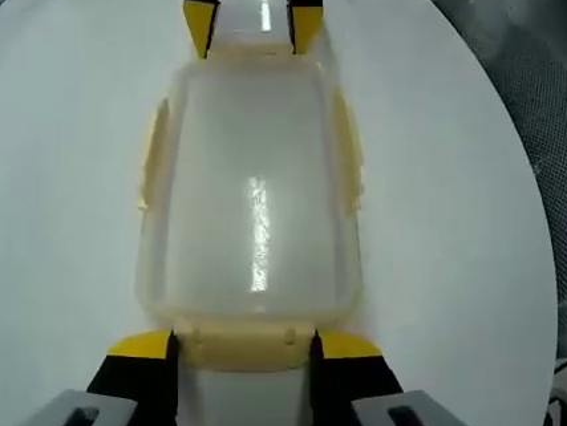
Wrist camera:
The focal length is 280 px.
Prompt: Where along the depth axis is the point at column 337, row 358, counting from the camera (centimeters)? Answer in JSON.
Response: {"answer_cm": 8.7}

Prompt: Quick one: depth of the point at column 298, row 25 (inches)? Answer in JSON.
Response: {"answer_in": 6.1}

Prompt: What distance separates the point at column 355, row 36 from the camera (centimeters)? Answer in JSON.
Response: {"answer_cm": 20.6}

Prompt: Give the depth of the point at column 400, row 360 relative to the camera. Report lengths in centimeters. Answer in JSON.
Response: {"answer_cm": 12.5}

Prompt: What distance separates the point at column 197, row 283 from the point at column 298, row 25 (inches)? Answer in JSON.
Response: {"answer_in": 6.6}

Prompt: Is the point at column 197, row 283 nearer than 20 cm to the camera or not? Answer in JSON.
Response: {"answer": true}

